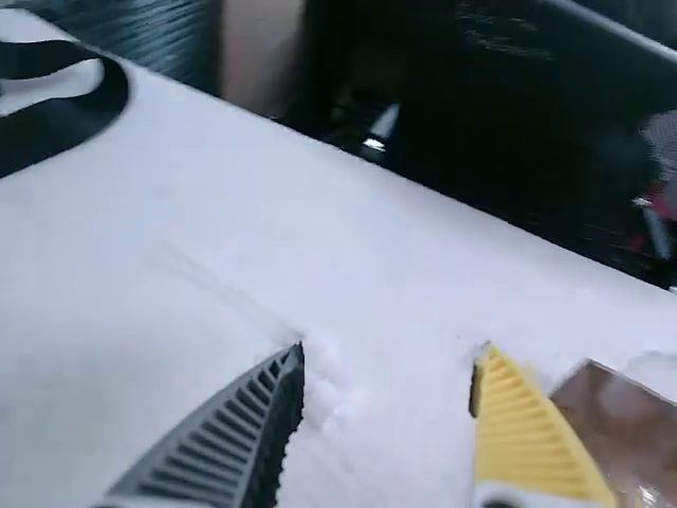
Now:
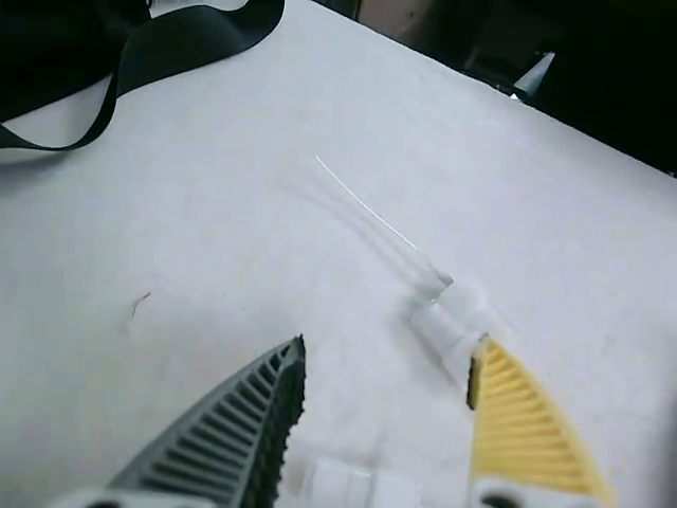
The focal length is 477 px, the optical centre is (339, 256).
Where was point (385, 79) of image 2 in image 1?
[239, 149]
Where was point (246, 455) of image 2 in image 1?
on the gripper
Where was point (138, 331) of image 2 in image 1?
out of view
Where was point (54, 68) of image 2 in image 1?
out of view
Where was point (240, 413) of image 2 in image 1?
on the gripper
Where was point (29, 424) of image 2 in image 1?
out of view
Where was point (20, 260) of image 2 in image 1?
out of view
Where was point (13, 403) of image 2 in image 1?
out of view
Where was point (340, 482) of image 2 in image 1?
out of view
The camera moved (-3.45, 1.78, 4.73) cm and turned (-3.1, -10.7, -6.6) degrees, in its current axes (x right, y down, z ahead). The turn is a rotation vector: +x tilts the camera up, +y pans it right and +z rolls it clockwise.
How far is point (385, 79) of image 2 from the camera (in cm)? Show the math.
In image 1: (239, 149)
Lens distortion: small
With the camera's turn undone = (239, 149) rotated by (3.1, 10.7, 6.6) degrees = (343, 118)
Shift in x = 343 - 385 = -42 px
Pixels from centre = 343 - 339 = 4 px
Depth = (focal length * move right - pixels from centre * move ahead) / shift = (477 * (-3.45) - 4 * 4.73) / (-42) = (-1645.65 - 18.92) / (-42) = -1664.57 / (-42) = 39.6 cm
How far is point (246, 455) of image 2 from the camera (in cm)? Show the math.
In image 1: it moves with the camera, so can't triangulate
Estimated depth ≈ 8.9 cm
